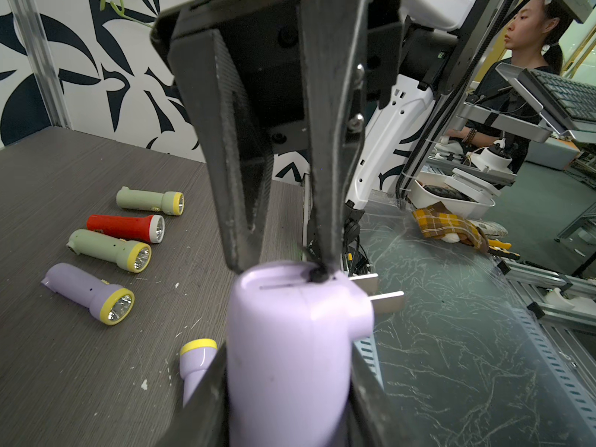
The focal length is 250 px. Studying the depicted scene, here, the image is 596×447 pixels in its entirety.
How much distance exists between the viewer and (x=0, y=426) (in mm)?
244

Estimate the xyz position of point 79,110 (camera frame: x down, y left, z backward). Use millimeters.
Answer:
(-307, 635, -676)

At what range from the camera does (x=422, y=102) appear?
1.223ft

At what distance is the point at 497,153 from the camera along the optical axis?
1144 millimetres

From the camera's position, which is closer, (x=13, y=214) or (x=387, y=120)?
(x=387, y=120)

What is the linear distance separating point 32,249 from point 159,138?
44.1 cm

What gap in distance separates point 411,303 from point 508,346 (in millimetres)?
183

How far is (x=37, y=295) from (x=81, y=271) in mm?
64

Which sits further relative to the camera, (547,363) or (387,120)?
(547,363)

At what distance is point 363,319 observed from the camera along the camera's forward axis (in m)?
0.070

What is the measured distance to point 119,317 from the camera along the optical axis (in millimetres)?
338

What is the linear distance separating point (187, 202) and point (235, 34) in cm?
52.4

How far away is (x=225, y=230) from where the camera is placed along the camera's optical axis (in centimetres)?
8.2

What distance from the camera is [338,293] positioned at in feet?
0.227

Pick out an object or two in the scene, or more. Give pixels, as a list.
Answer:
- plug [381, 299]

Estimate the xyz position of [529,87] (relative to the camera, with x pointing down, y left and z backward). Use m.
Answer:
(-0.239, -0.430, -0.485)

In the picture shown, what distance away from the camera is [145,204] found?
48.1 centimetres

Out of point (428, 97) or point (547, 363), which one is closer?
point (428, 97)
